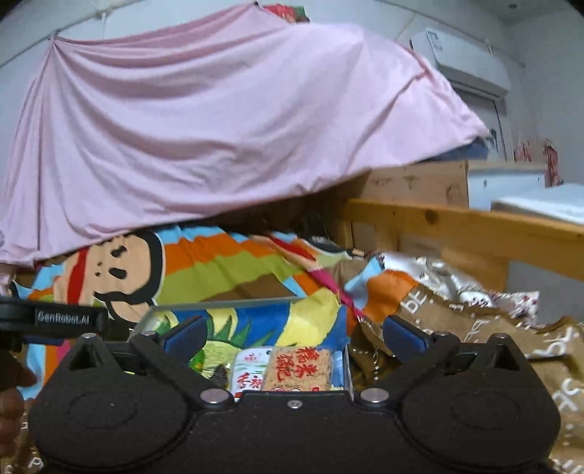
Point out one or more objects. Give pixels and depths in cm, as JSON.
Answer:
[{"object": "wooden bed rail", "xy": [474, 226], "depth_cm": 30.8}, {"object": "white-and-red packet", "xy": [249, 368], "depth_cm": 32.2}, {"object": "rice-cracker pack", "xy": [299, 368], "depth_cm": 28.9}, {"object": "brown lettered blanket", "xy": [493, 328], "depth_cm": 20.4}]

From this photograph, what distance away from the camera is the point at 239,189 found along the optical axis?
1.989 feet

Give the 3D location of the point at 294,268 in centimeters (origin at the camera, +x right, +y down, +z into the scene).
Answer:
(-0.2, 3.2, 53.1)

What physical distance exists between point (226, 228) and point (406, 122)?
1.706 ft

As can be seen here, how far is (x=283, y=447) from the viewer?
0.135 feet

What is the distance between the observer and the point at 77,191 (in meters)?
0.604

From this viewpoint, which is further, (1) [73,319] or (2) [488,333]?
(2) [488,333]

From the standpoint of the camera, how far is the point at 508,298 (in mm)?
237

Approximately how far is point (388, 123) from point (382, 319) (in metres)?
0.465

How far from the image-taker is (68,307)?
0.373 ft

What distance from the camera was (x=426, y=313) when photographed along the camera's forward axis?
0.300 m

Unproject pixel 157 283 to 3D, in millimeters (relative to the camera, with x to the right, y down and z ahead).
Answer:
(-280, 63, 506)

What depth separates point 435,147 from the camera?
1.784 feet

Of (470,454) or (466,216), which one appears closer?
(470,454)

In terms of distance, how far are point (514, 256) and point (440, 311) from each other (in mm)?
120

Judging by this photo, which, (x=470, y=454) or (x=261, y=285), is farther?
(x=261, y=285)

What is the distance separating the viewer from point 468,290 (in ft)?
0.921

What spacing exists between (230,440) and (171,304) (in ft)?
1.540
